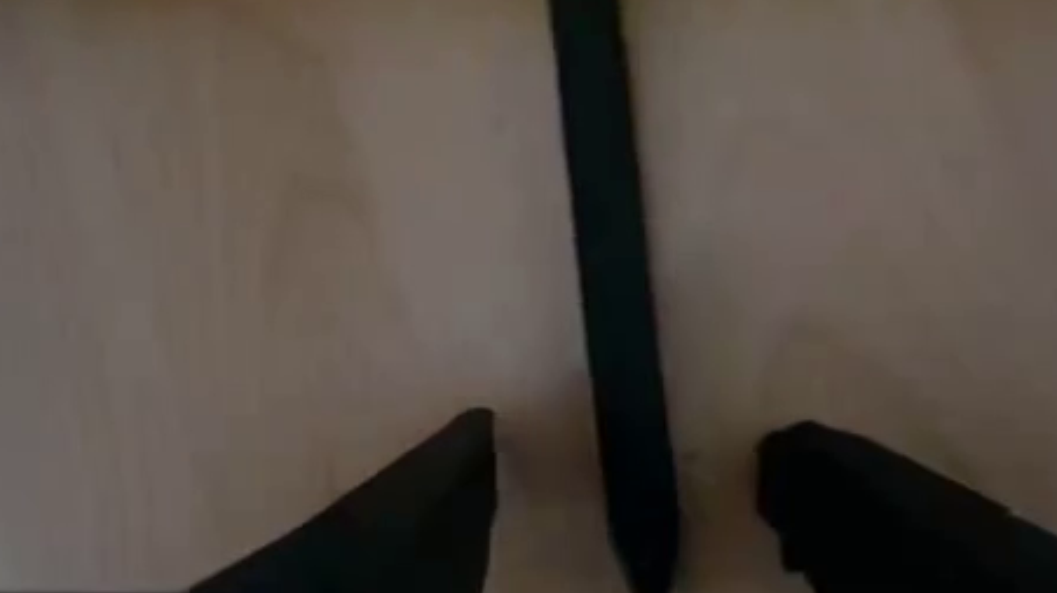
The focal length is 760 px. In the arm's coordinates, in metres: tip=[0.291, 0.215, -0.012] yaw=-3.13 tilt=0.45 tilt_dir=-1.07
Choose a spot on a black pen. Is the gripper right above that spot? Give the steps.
Black pen: at (608, 242)
Where the gripper would land: (641, 443)
Offset right in the picture: about -0.003 m
Offset up in the picture: about 0.028 m
Picture right, in the arm's axes = (cos(yaw), sin(yaw)) = (cos(-3.13), sin(-3.13)) = (-1.000, -0.012)
Picture up, in the arm's axes = (-sin(yaw), cos(yaw)) = (0.012, -1.000)
Move = offset right * picture right + offset up * picture up = -0.003 * (-1.000, -0.012) + 0.028 * (0.012, -1.000) = (0.003, -0.028) m
New position = tip + move = (0.291, 0.215) + (0.003, -0.028) = (0.294, 0.187) m
Distance to move = sqrt(0.003^2 + (-0.028)^2) = 0.028 m
Lined up (within 0.02 m)? 0.028 >= 0.02, so no
